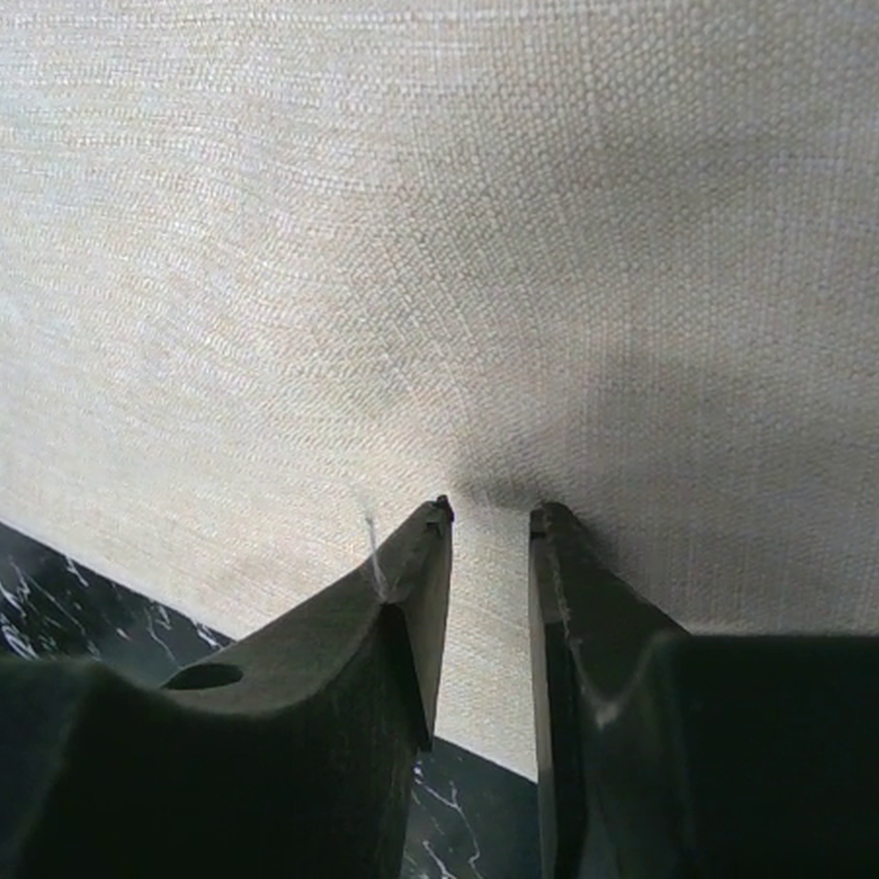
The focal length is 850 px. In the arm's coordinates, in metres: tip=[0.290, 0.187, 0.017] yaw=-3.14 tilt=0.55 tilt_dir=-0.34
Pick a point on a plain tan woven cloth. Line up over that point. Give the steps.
Plain tan woven cloth: pixel (811, 254)
Where the gripper would land: (498, 503)
Gap right in the image ≈ 0.043 m
Gap up in the image ≈ 0.062 m
Image right, in the arm's axes = (cos(yaw), sin(yaw)) = (cos(-3.14), sin(-3.14)) = (-1.000, -0.002)
Image up, in the arm's axes = (-sin(yaw), cos(yaw)) = (0.002, -1.000)
Move = gap right × image right + gap up × image up = 0.043 × (-1.000, -0.002) + 0.062 × (0.002, -1.000) = (-0.043, -0.062) m
Target = tip + move = (0.290, 0.187) + (-0.043, -0.062) = (0.247, 0.125) m
Distance to move = √((-0.043)² + (-0.062)²) = 0.075 m
Lined up before moving (within 0.02 m)? 0.075 ≥ 0.02, so no
